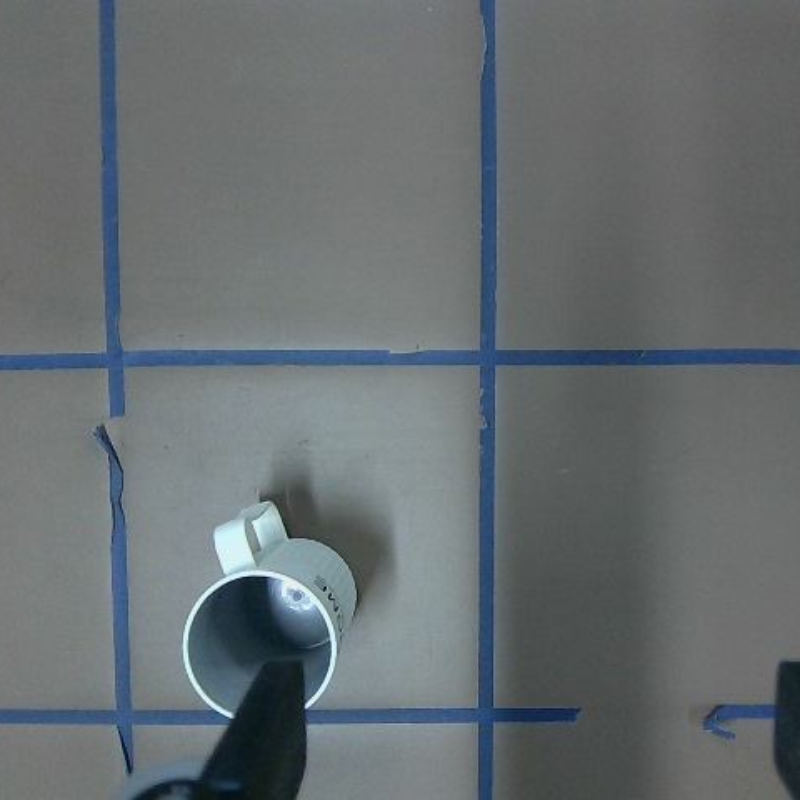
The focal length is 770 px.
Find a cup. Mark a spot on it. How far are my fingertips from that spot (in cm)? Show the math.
Where the fingertips would meet: pixel (534, 679), depth ≈ 16.0 cm
Cup: pixel (282, 604), depth ≈ 50.6 cm
Forward = object depth - fingertip depth = 50.6 - 16.0 = 34.6 cm
Right of the fingertips ≈ -14.0 cm
Down from the fingertips ≈ 7.7 cm
Distance = √(forward² + right² + down²) = √(34.6² + (-14.0)² + 7.7²) = 38.1 cm
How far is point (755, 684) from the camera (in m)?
0.52
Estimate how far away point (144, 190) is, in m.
0.49
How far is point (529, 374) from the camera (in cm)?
50.2
